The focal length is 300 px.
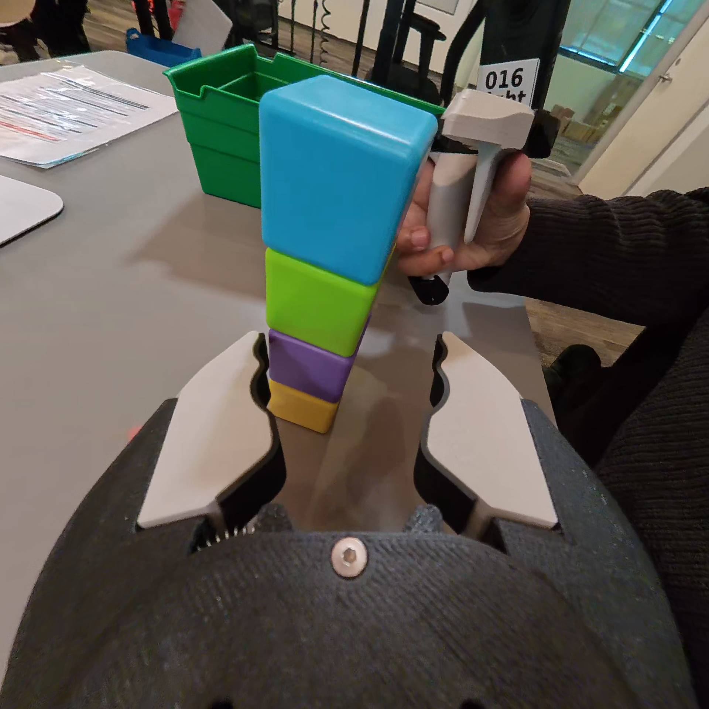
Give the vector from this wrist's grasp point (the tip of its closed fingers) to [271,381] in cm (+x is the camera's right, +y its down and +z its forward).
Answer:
(-4.4, 2.4, 1.7)

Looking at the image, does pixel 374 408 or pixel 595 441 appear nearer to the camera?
pixel 374 408

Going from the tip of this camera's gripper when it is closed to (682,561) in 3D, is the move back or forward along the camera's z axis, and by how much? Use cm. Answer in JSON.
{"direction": "forward", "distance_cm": 4.7}

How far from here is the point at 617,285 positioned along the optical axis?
0.275 m

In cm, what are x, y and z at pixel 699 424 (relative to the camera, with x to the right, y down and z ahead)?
(23.8, 4.8, 20.5)

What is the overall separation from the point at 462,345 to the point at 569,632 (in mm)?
83

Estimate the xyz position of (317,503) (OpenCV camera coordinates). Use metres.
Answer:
(-0.021, 0.087, 0.173)

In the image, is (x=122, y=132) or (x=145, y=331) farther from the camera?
(x=122, y=132)

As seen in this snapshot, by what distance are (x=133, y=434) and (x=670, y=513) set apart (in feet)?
1.163

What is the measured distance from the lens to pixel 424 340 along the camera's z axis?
27.5 centimetres

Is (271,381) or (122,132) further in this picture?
(122,132)

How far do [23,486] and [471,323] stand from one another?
0.339 m

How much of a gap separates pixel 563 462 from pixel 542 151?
172 mm

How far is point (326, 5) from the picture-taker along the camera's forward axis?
4202 millimetres

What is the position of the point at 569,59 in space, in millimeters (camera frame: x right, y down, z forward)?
(2907, -3989, 4019)

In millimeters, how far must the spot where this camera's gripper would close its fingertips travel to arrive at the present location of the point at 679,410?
256

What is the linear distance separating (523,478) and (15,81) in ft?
2.315

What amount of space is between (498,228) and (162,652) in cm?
25.9

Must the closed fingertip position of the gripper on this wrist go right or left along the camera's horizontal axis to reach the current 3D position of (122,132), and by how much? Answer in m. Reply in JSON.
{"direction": "left", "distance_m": 0.292}

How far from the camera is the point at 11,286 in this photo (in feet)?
0.703

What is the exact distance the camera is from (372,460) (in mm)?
196

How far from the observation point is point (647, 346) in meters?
0.306

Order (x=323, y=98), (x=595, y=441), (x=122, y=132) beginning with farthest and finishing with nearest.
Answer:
(x=122, y=132), (x=595, y=441), (x=323, y=98)

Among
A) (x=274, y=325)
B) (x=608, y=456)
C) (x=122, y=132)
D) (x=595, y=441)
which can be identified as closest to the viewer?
(x=274, y=325)

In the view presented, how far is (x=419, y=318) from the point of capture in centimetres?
29.2

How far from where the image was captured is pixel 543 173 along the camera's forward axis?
3275mm

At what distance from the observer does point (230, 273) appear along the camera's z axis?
0.271 m
